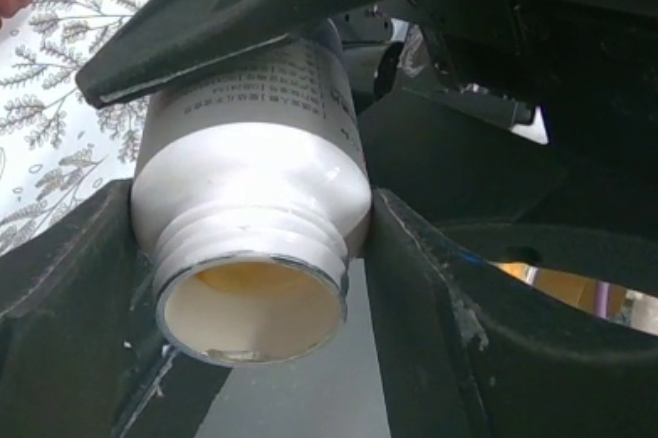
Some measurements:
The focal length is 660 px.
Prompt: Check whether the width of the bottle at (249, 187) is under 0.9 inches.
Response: No

